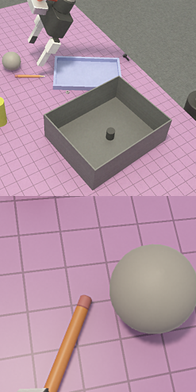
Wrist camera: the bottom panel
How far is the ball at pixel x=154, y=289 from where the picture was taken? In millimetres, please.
179 mm

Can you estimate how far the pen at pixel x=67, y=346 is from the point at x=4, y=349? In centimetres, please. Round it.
4 cm

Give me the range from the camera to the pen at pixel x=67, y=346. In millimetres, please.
215 mm

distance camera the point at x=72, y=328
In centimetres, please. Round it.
22 cm

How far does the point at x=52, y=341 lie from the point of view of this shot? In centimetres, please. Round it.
22 cm

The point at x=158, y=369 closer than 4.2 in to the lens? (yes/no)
No

